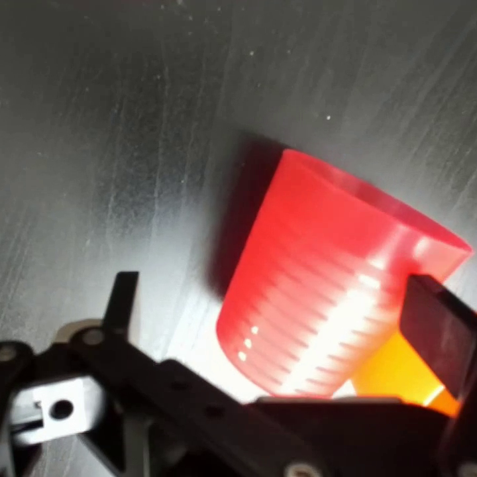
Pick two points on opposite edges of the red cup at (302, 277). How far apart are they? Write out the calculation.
Actual size ~ 6.2 cm
Endpoints: (245, 245), (394, 330)
Size in the image = sqrt((394 - 245)**2 + (330 - 245)**2) = 172 px
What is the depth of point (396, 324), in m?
0.174
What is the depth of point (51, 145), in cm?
21.5
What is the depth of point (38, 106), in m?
0.210
